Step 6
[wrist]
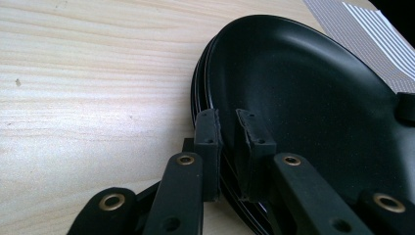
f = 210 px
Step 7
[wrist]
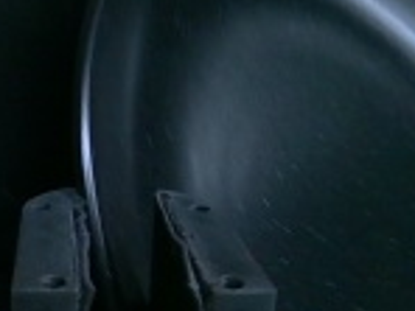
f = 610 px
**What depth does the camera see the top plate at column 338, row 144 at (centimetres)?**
21.2

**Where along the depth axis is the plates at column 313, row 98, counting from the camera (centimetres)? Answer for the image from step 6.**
20.8

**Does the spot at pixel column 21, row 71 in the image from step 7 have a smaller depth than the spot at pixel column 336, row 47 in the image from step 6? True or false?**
true

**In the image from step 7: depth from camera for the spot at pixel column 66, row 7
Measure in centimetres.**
15.4

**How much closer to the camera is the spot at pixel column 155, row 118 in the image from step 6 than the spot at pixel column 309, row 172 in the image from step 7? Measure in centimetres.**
4.3

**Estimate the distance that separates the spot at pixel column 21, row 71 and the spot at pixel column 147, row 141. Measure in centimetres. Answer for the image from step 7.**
3.9

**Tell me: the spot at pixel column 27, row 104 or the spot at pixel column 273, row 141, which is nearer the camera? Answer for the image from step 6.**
spot at pixel column 273, row 141

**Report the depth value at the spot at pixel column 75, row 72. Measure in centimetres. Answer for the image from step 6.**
15.0

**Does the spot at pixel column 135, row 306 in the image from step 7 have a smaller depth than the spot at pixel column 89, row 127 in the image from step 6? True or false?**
true

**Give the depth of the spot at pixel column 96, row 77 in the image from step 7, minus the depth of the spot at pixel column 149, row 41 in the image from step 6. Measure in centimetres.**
-5.9

